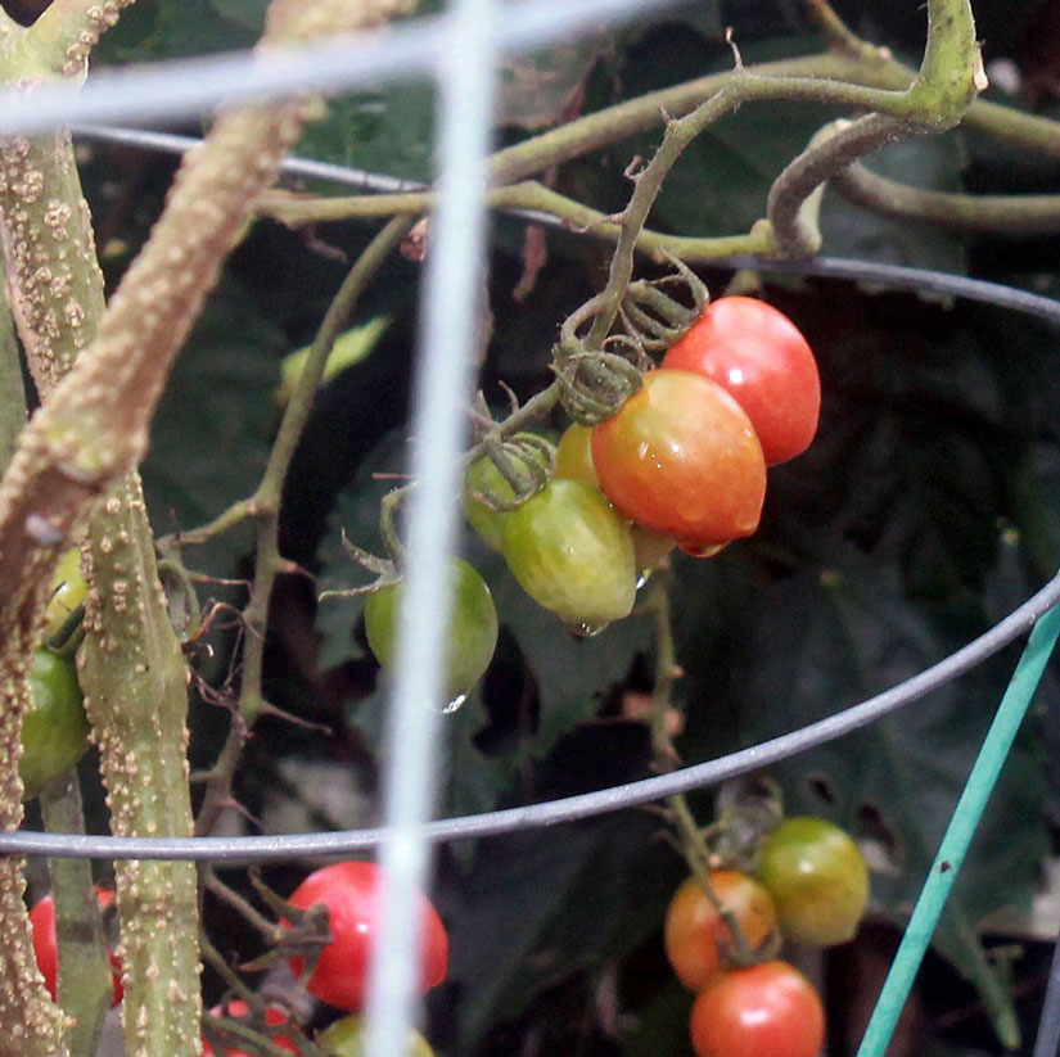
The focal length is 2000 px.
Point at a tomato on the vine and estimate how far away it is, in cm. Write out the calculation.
Location: (682, 461)
Edges: (630, 398), (747, 534)
Size in the image = √((747 - 630)² + (534 - 398)²) = 179 px
Physical size ≈ 3.6 cm
Distance from the camera = focal length · physical size / size in the image = 2000 · 3.6 / 179 = 40.2 cm
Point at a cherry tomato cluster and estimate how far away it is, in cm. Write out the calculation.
Location: (631, 482)
Edges: (384, 667), (808, 347)
Size in the image = √((808 - 384)² + (667 - 347)²) = 531 px
Physical size ≈ 10.9 cm
Distance from the camera = focal length · physical size / size in the image = 2000 · 10.9 / 531 = 41.1 cm
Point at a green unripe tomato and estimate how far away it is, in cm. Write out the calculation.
Location: (460, 628)
Edges: (365, 615), (496, 637)
Size in the image = √((496 - 365)² + (637 - 615)²) = 133 px
Physical size ≈ 2.8 cm
Distance from the camera = focal length · physical size / size in the image = 2000 · 2.8 / 133 = 42.1 cm
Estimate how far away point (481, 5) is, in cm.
25.4
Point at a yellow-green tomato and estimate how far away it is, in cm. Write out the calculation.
Location: (52, 723)
Edges: (39, 795), (61, 656)
Size in the image = √((61 - 39)² + (795 - 656)²) = 141 px
Physical size ≈ 2.9 cm
Distance from the camera = focal length · physical size / size in the image = 2000 · 2.9 / 141 = 41.1 cm
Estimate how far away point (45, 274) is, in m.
0.385
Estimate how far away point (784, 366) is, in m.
0.429
